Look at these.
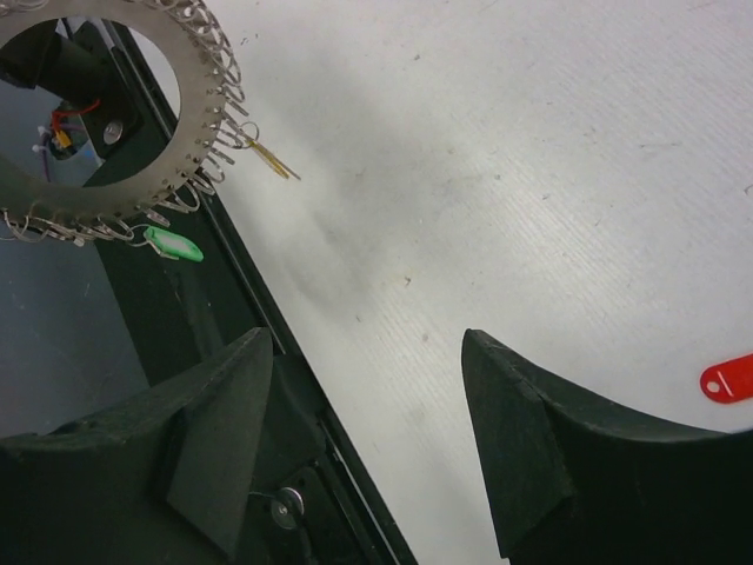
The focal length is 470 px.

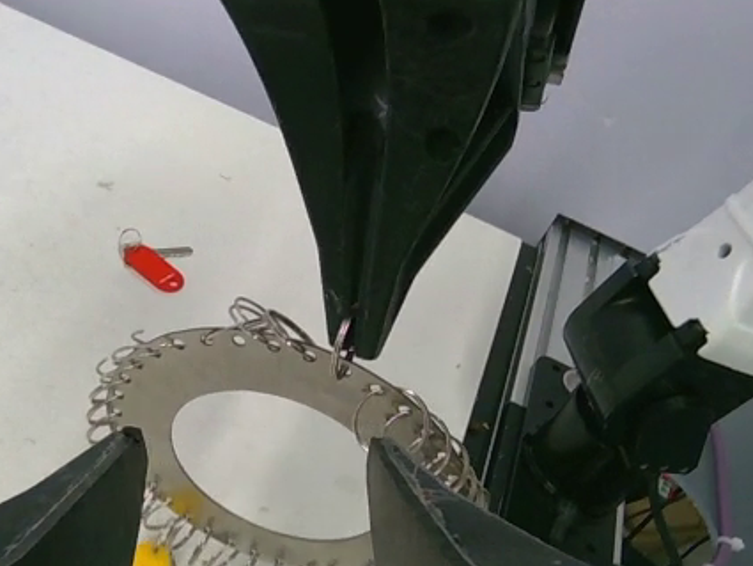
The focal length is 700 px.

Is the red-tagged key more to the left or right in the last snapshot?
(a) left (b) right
a
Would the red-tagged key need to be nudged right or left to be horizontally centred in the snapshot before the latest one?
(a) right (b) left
b
